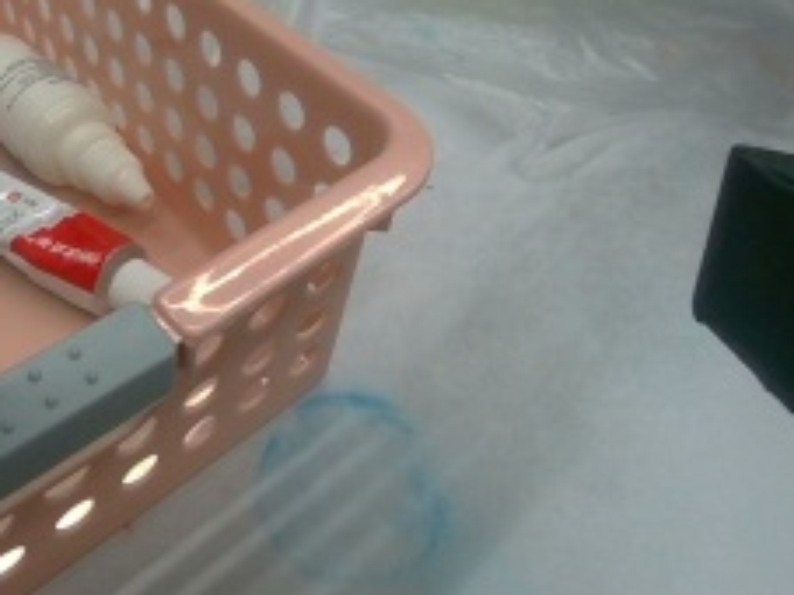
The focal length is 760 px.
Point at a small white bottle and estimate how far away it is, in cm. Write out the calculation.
Pixel: (36, 106)
Edge pixels: (23, 164), (90, 92)
Span in pixels = √((90 − 23)² + (164 − 92)²) = 98 px
Physical span ≈ 2.9 cm
Distance from the camera = focal length × physical span ÷ span in pixels = 760 × 2.9 ÷ 98 = 22.5 cm
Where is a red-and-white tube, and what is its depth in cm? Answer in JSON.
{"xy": [68, 250], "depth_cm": 20.1}
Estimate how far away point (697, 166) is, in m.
0.27
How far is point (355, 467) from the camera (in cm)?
18.4
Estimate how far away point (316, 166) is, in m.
0.17
